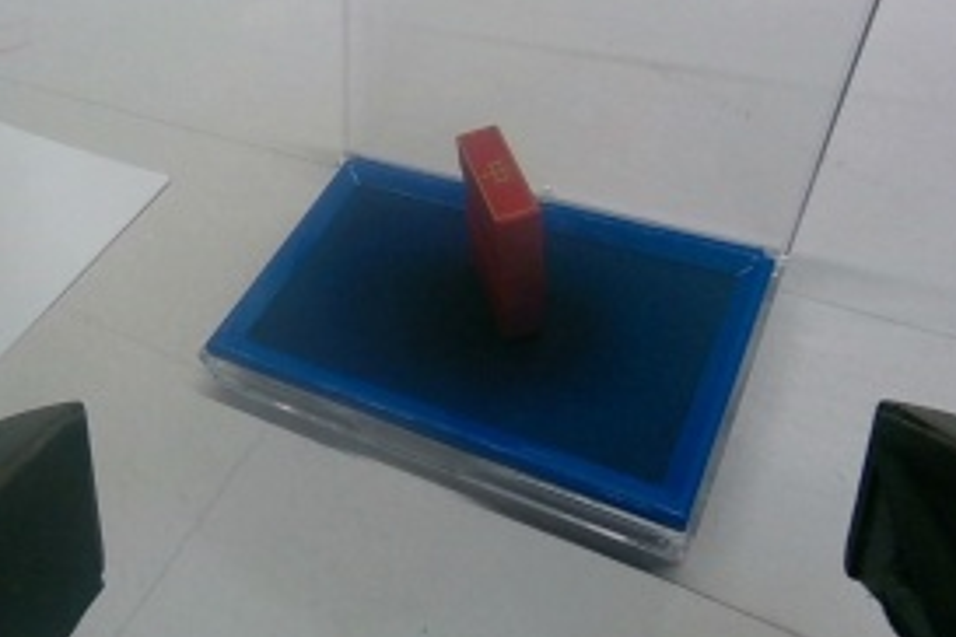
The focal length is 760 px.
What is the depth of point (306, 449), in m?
0.208
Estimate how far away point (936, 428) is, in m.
0.078
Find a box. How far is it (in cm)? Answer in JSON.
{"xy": [474, 390], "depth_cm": 19.0}
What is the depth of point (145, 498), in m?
0.208
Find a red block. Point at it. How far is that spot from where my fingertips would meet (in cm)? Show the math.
Where the fingertips would meet: pixel (461, 439), depth ≈ 11.2 cm
Red block: pixel (502, 229), depth ≈ 16.6 cm
Forward = object depth - fingertip depth = 16.6 - 11.2 = 5.4 cm
Right of the fingertips ≈ 1.4 cm
Down from the fingertips ≈ -4.2 cm
Total distance = √(forward² + right² + down²) = √(5.4² + 1.4² + (-4.2)²) = 7.0 cm
